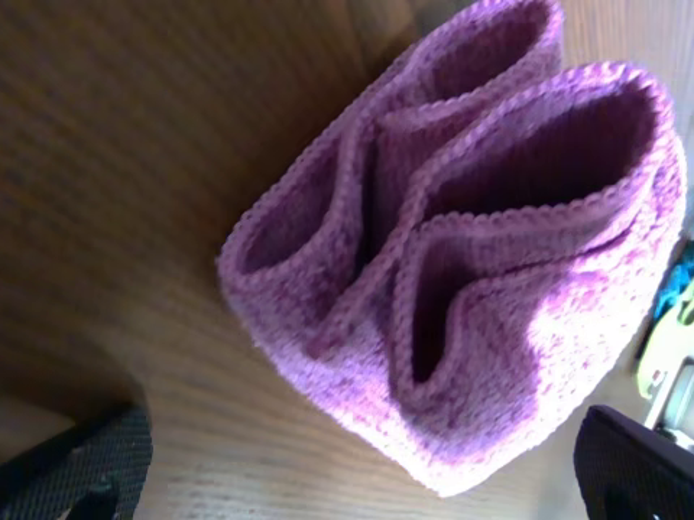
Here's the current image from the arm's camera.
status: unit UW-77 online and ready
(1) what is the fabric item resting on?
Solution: a wooden surface
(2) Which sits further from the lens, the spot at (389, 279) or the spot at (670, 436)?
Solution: The spot at (670, 436).
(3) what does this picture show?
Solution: a crumpled purple cloth sits on a brown wooden surface, with dark gripper tips at the bottom corners and a few colorful items at the right edge.
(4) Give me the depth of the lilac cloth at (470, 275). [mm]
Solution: Roughly 93mm.
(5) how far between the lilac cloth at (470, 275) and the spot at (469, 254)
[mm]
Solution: Roughly 5mm.
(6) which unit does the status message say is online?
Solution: UW-77
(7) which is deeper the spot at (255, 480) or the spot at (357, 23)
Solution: The spot at (255, 480).
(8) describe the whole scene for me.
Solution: a fuzzy purple cloth is bunched up in folds on a wood-grain surface, with bright light hitting its lower right side. dark textured gripper tips poke in at the bottom left and bottom right corners. at the right edge there are some partly visible blue and yellow-green items.
